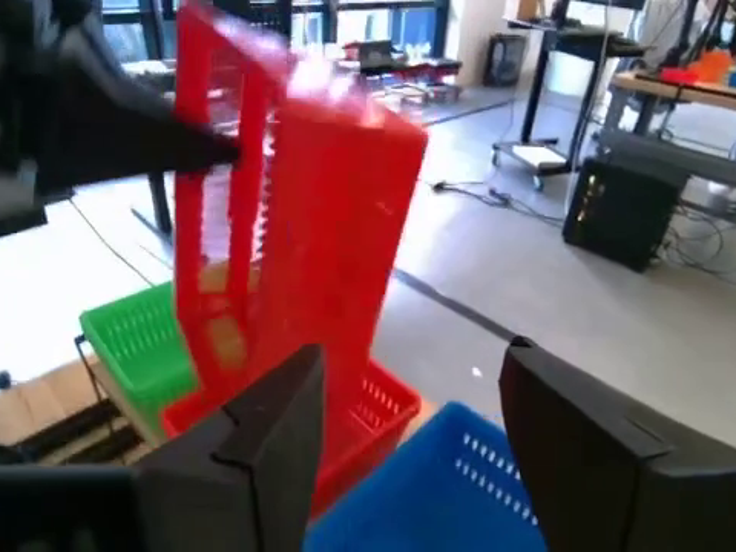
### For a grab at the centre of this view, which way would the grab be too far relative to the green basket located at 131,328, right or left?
right

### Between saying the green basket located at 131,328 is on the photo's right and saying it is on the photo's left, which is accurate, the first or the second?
the second

